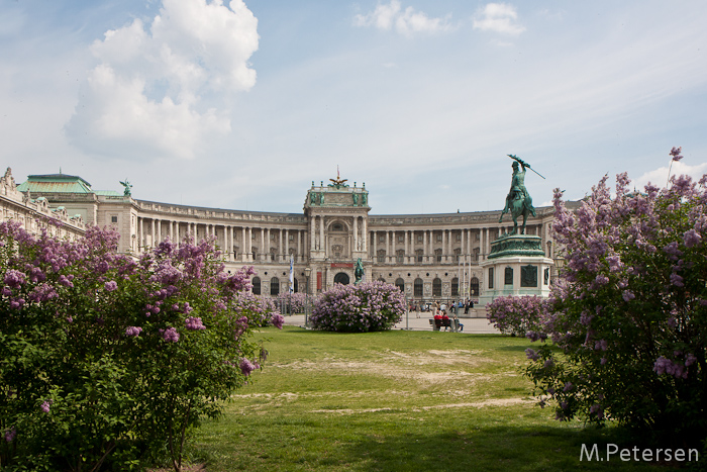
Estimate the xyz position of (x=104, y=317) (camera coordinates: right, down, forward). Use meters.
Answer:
(-3.25, 1.07, 7.09)

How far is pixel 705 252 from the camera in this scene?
697cm

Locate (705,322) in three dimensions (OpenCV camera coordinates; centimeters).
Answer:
(436, 108, 672)

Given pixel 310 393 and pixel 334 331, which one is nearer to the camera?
pixel 310 393

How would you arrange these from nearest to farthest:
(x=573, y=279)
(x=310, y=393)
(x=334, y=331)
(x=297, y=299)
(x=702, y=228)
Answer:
(x=702, y=228)
(x=573, y=279)
(x=310, y=393)
(x=334, y=331)
(x=297, y=299)

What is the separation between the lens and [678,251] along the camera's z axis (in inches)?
277

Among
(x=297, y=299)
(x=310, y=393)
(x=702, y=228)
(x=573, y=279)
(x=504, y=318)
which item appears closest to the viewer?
(x=702, y=228)

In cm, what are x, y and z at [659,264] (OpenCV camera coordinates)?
(413, 38, 734)

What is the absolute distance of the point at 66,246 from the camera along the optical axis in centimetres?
764

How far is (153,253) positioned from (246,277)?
4.60 ft

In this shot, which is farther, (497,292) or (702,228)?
(497,292)

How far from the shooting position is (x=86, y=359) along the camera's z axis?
6.89 m

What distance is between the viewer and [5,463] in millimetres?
7207

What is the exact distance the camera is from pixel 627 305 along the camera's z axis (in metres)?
7.38

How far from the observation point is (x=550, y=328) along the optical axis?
347 inches

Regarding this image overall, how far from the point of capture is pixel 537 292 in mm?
36344

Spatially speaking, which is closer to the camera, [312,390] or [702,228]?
[702,228]

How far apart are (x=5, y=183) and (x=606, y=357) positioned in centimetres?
4912

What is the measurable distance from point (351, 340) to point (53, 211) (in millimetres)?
39480

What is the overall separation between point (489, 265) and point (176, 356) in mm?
35691

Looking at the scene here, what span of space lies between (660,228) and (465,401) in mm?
6985

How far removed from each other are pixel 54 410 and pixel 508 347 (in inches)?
847

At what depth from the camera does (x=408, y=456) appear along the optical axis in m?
8.55
